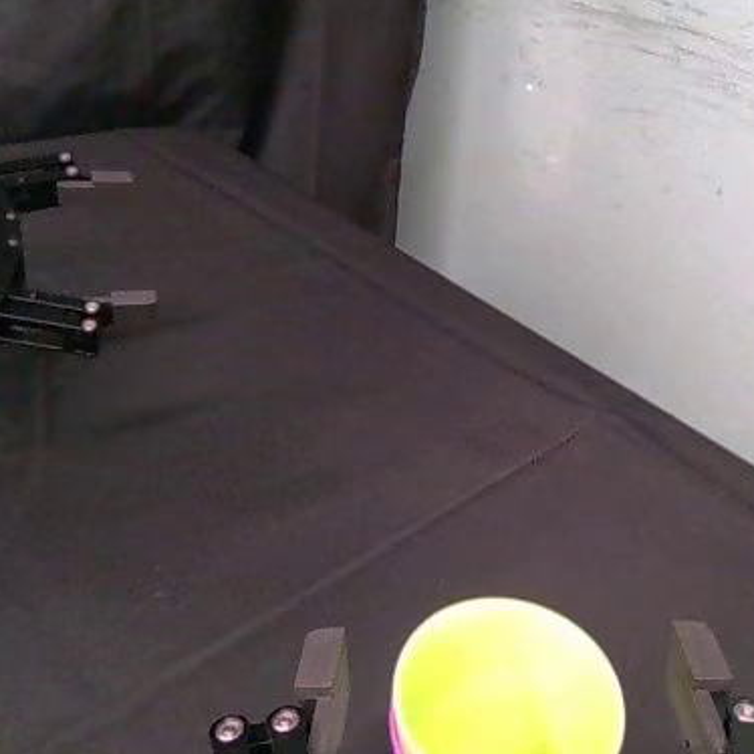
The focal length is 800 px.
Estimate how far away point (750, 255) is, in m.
0.69
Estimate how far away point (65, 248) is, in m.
0.58
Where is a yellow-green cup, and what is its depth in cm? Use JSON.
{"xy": [505, 696], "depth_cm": 24.2}
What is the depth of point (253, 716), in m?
0.30
